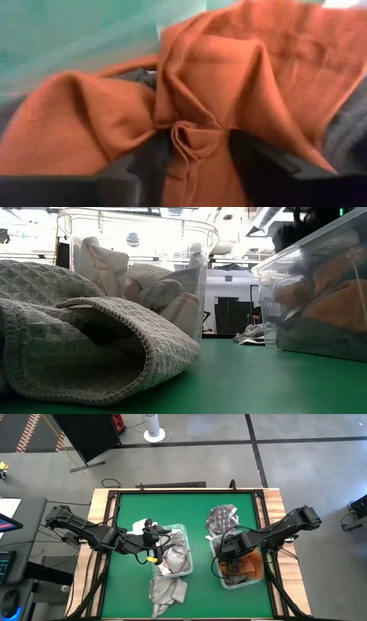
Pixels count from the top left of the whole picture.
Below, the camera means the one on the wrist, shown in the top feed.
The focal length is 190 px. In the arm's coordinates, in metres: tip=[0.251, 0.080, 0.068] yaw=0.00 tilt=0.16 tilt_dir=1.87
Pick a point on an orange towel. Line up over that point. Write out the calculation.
Orange towel: pixel (212, 92)
Spot straight below the gripper: (203, 135)
Error right in the image ≈ 0.003 m
Error up in the image ≈ 0.026 m
Image right, in the arm's axes = (cos(yaw), sin(yaw)) = (cos(0.00), sin(0.00)) = (1.000, 0.000)
Image up, in the arm's axes = (-sin(yaw), cos(yaw)) = (0.000, 1.000)
Move = error right * image right + error up * image up = 0.003 * (1.000, 0.000) + 0.026 * (0.000, 1.000) = (0.003, 0.026) m
New position = tip + move = (0.251, 0.080) + (0.003, 0.026) = (0.254, 0.106) m
Length of the move = sqrt(0.003^2 + 0.026^2) = 0.026 m
Lined up to begin with (within 0.02 m)? 0.026 >= 0.02, so no
